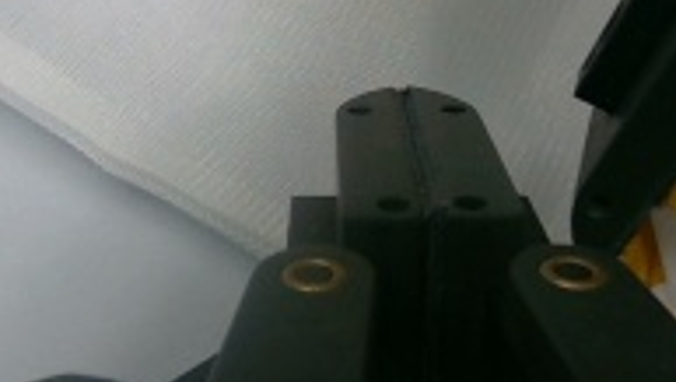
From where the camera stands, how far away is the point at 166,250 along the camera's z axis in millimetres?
114

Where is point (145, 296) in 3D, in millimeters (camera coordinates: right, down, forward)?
(-28, 15, 110)

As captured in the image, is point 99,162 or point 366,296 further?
point 99,162

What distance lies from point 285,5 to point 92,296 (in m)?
0.063

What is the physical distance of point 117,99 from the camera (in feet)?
0.417

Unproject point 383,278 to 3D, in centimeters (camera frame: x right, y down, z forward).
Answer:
(0.5, 0.9, 8.2)

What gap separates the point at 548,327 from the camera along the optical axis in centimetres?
6.6

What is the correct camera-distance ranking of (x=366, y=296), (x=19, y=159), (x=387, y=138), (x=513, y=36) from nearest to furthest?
1. (x=366, y=296)
2. (x=387, y=138)
3. (x=19, y=159)
4. (x=513, y=36)

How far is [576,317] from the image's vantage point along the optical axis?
6.7 cm

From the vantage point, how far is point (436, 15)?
143 mm

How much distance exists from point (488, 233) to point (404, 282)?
11mm

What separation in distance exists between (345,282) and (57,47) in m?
0.082

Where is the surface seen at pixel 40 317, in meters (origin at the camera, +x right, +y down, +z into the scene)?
(-0.041, 0.018, 0.107)

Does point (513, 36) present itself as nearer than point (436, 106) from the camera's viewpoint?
No

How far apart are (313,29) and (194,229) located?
48 mm

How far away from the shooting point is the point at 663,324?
66mm

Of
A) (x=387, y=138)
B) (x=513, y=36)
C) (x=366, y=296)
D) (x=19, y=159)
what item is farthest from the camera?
(x=513, y=36)

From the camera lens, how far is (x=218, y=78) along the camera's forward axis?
13.2 cm

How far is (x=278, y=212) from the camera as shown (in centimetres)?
10.8

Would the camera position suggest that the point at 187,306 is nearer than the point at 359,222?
No

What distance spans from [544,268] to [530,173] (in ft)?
0.197

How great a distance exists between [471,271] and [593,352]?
1.9cm

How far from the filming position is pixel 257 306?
0.230 ft
